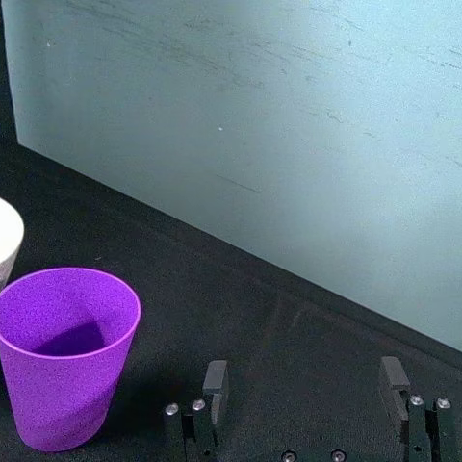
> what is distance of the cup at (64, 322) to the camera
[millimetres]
214 millimetres
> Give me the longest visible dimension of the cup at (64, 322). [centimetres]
9.4 centimetres
